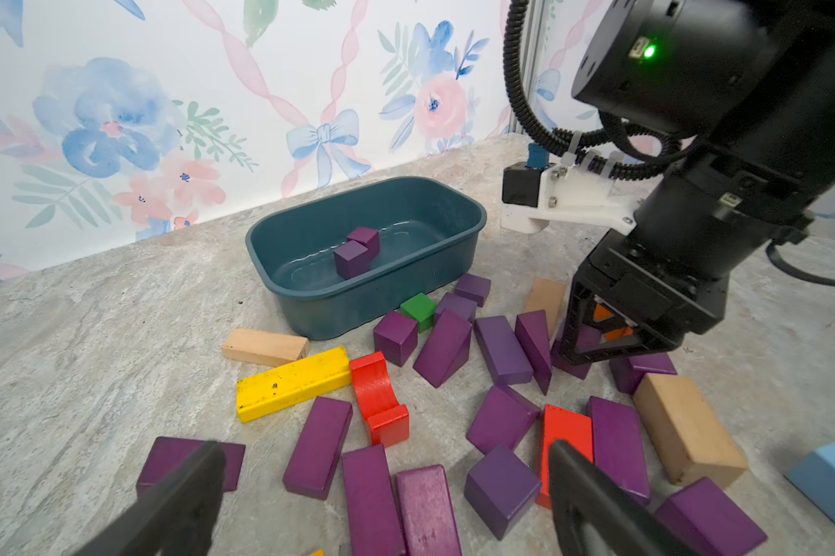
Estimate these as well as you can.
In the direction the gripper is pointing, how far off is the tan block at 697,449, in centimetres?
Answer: 7 centimetres from the fingertips.
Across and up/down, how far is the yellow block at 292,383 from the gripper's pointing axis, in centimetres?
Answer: The in-plane displacement from the gripper axis to the yellow block at 292,383 amounts to 7 centimetres left and 11 centimetres down.
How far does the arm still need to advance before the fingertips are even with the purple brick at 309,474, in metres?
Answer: Looks like 0.07 metres.
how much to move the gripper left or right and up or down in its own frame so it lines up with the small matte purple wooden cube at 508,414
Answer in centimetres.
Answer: Move the gripper 8 centimetres right and 10 centimetres down.
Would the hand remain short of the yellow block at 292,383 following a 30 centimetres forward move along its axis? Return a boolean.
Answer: false
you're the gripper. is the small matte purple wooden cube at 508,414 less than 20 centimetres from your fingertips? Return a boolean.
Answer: true
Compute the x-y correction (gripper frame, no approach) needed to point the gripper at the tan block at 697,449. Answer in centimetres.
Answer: The in-plane displacement from the gripper axis to the tan block at 697,449 amounts to 18 centimetres right and 9 centimetres down.
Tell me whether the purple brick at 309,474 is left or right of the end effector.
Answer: Left.
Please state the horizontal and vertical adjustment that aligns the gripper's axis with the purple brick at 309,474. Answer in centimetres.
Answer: The in-plane displacement from the gripper axis to the purple brick at 309,474 amounts to 5 centimetres left and 12 centimetres down.
